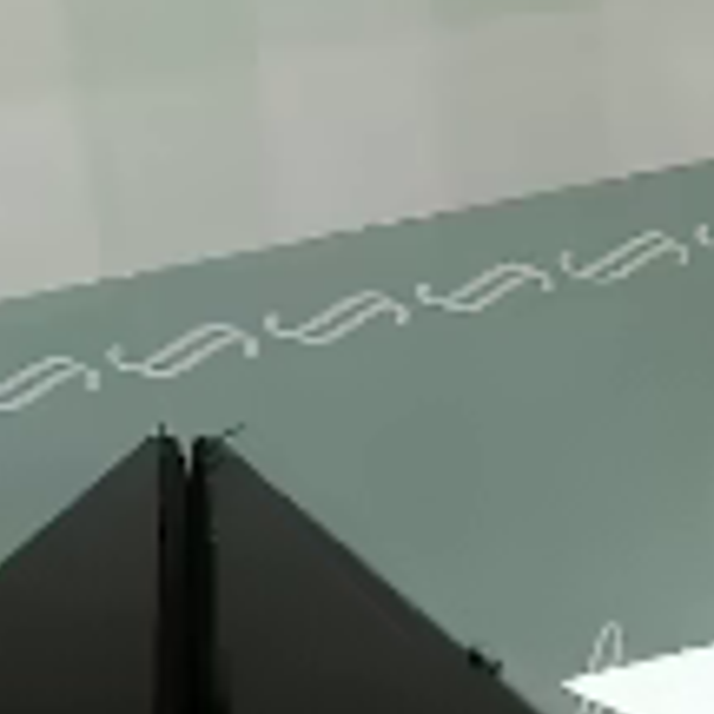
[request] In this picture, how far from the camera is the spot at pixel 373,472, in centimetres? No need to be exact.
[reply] 36
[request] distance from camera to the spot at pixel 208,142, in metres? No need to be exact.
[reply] 0.33
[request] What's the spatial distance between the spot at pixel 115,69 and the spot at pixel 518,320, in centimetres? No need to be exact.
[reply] 11
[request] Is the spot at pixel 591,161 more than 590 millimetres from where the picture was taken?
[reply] No.
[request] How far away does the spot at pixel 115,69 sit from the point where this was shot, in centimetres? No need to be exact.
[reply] 31
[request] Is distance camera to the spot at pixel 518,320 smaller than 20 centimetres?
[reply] No.
